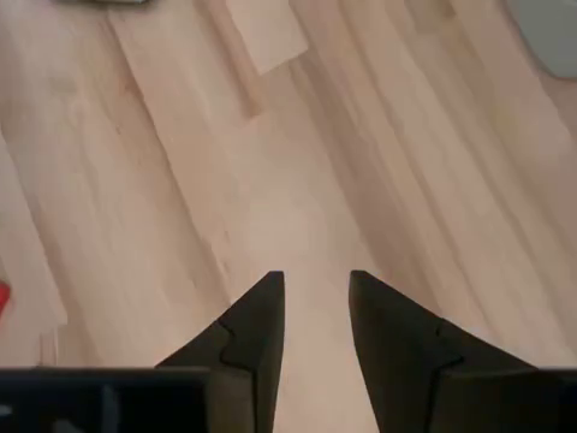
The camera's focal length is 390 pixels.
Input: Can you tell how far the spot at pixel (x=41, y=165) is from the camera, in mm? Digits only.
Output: 338
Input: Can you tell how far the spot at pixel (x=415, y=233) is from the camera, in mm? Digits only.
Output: 261
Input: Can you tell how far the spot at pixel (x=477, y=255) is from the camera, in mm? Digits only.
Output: 252
